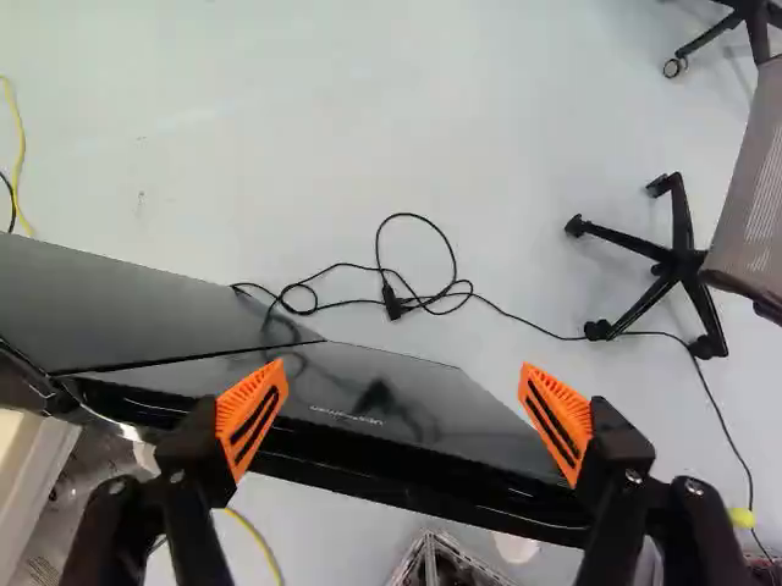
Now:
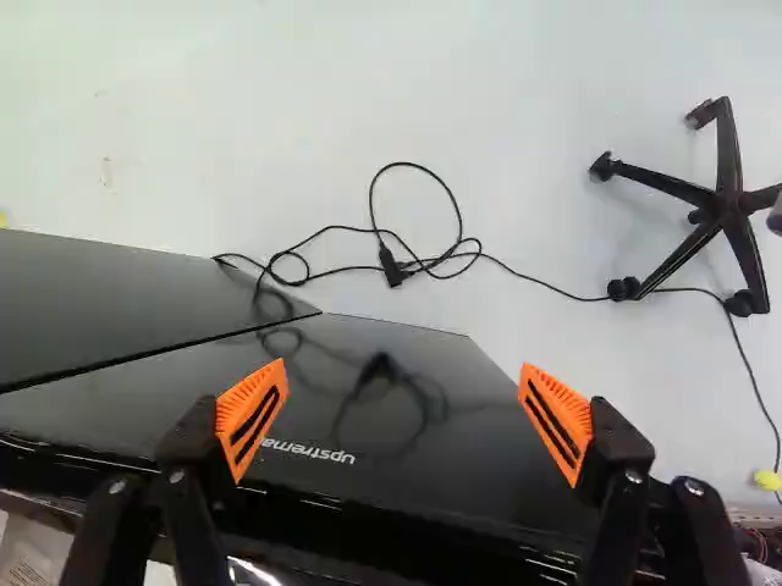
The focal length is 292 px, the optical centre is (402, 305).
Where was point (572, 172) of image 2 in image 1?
[549, 230]
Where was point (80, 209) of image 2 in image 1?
[108, 235]
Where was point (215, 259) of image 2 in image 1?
[232, 287]
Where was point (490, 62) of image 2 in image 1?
[482, 138]
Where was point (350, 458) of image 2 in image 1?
[381, 422]
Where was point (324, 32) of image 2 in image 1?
[345, 106]
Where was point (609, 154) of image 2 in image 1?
[580, 216]
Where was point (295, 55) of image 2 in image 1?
[319, 122]
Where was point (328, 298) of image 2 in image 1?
[332, 327]
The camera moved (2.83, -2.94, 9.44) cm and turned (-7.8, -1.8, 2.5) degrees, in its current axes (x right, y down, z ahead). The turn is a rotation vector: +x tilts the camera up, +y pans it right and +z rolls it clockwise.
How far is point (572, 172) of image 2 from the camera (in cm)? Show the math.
In image 1: (549, 230)
Lens distortion: small
Without the rotation = (549, 230) rotated by (7.8, 1.8, -2.5) degrees = (564, 177)
Disparity in x = 564 - 572 = -8 px, too small to triangulate
Estimated depth ~ 90.1 cm
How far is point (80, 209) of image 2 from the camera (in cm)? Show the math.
In image 1: (108, 235)
Lens distortion: too large to triangulate
Estimated depth ~ 99.5 cm
